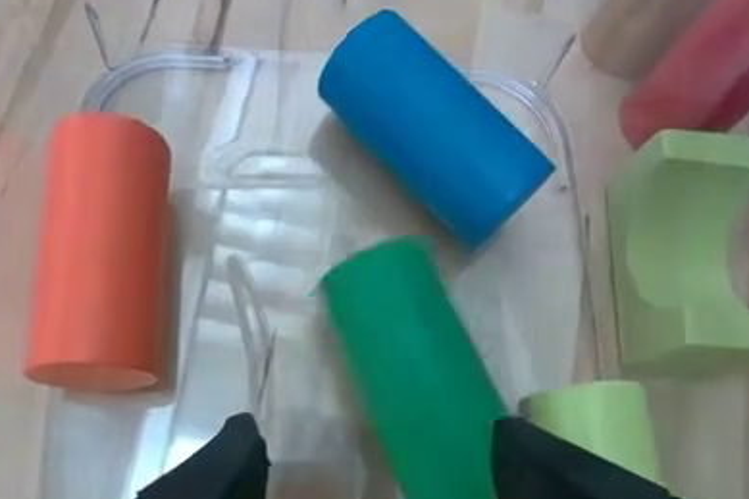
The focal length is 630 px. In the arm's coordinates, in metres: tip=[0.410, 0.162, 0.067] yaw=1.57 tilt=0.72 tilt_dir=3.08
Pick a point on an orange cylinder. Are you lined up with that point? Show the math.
Orange cylinder: pixel (97, 249)
Where the gripper would land, going straight down: (352, 493)
Offset right in the image ≈ -0.059 m
Offset up in the image ≈ 0.047 m
Image right, in the arm's axes = (cos(yaw), sin(yaw)) = (cos(1.57), sin(1.57)) = (0.001, 1.000)
Image up, in the arm's axes = (-sin(yaw), cos(yaw)) = (-1.000, 0.001)
Move = offset right · image right + offset up · image up = -0.059 · (0.001, 1.000) + 0.047 · (-1.000, 0.001) = (-0.047, -0.059) m
Goal = tip + move = (0.410, 0.162) + (-0.047, -0.059) = (0.363, 0.103) m
Length of the move = √((-0.047)² + (-0.059)²) = 0.075 m
Lined up (within 0.02 m)? 0.075 ≥ 0.02, so no
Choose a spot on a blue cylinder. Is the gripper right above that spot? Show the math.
Blue cylinder: pixel (434, 130)
Where the gripper would land, going straight down: (352, 493)
Offset right in the image ≈ 0.019 m
Offset up in the image ≈ 0.084 m
Image right, in the arm's axes = (cos(yaw), sin(yaw)) = (cos(1.57), sin(1.57)) = (0.001, 1.000)
Image up, in the arm's axes = (-sin(yaw), cos(yaw)) = (-1.000, 0.001)
Move = offset right · image right + offset up · image up = 0.019 · (0.001, 1.000) + 0.084 · (-1.000, 0.001) = (-0.084, 0.019) m
Goal = tip + move = (0.410, 0.162) + (-0.084, 0.019) = (0.326, 0.181) m
Length of the move = √((-0.084)² + 0.019²) = 0.086 m
Lined up (within 0.02 m)? 0.086 ≥ 0.02, so no
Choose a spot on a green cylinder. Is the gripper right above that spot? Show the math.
Green cylinder: pixel (416, 374)
Where the gripper would land, going straight down: (352, 493)
Offset right in the image ≈ 0.012 m
Offset up in the image ≈ 0.022 m
Image right, in the arm's axes = (cos(yaw), sin(yaw)) = (cos(1.57), sin(1.57)) = (0.001, 1.000)
Image up, in the arm's axes = (-sin(yaw), cos(yaw)) = (-1.000, 0.001)
Move = offset right · image right + offset up · image up = 0.012 · (0.001, 1.000) + 0.022 · (-1.000, 0.001) = (-0.022, 0.012) m
Goal = tip + move = (0.410, 0.162) + (-0.022, 0.012) = (0.388, 0.174) m
Length of the move = √((-0.022)² + 0.012²) = 0.025 m
Lined up (within 0.02 m)? 0.025 ≥ 0.02, so no
